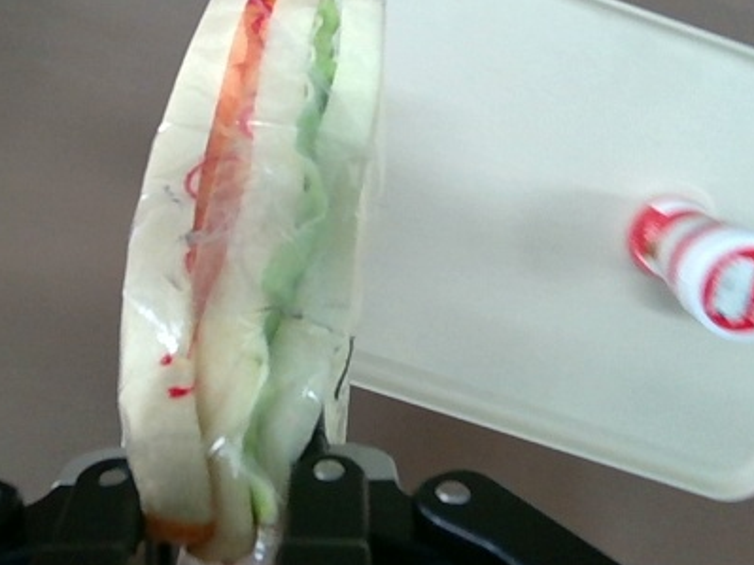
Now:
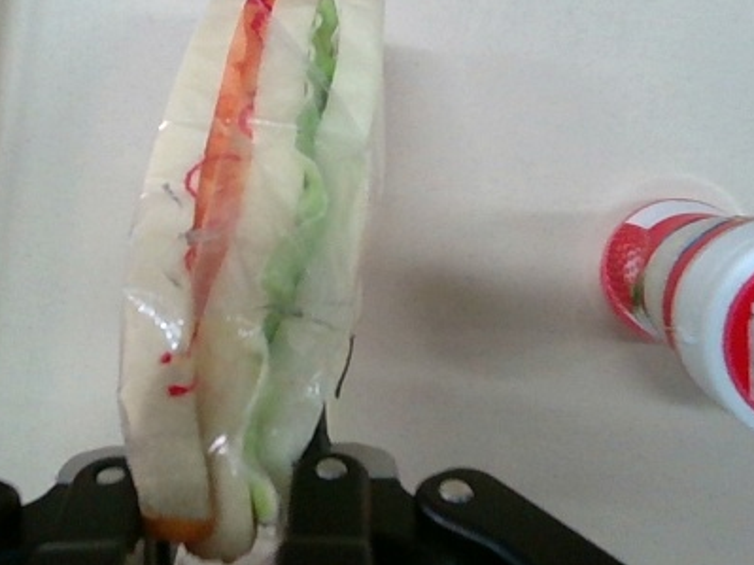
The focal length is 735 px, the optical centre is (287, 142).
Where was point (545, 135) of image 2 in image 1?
[614, 148]
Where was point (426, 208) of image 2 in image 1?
[536, 180]
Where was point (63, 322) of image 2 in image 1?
hidden
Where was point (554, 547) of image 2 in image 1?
on the gripper
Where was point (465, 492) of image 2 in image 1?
on the gripper
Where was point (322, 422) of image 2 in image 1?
on the gripper
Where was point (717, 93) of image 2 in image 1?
[717, 141]
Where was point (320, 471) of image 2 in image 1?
on the gripper
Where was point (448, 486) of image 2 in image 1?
on the gripper
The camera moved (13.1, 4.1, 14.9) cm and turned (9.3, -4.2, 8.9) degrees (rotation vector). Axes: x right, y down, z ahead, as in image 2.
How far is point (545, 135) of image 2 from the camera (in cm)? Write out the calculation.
In image 1: (614, 148)
Lens distortion: small
Corrected for the turn = (614, 148) rotated by (-9.3, 4.2, -8.9) degrees = (690, 213)
Parallax in x = 690 - 545 = 145 px
Pixels from centre = 690 - 287 = 403 px
Depth = (focal length * move right - pixels from centre * move ahead) / parallax = (735 * 13.1 - 403 * 14.9) / 145 = (9628.5 - 6004.7) / 145 = 3623.8 / 145 = 25.0 cm
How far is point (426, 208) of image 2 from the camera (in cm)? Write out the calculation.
In image 1: (536, 180)
Lens distortion: small
Corrected for the turn = (536, 180) rotated by (-9.3, 4.2, -8.9) degrees = (615, 258)
Parallax in x = 615 - 426 = 189 px
Pixels from centre = 615 - 287 = 328 px
Depth = (focal length * move right - pixels from centre * move ahead) / parallax = (735 * 13.1 - 328 * 14.9) / 189 = (9628.5 - 4887.2) / 189 = 4741.3 / 189 = 25.1 cm
